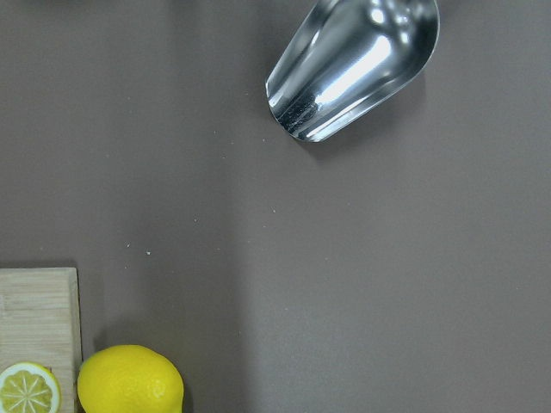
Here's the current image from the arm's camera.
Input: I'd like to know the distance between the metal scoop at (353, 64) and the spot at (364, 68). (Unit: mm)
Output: 9 millimetres
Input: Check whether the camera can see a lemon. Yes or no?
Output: Yes
